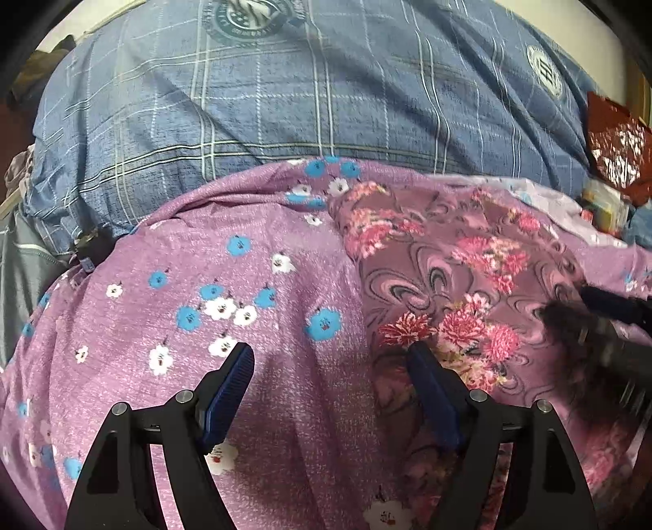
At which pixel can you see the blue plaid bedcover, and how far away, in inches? (310, 94), 9.2 inches
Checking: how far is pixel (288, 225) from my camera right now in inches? 9.1
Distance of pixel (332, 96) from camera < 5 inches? no
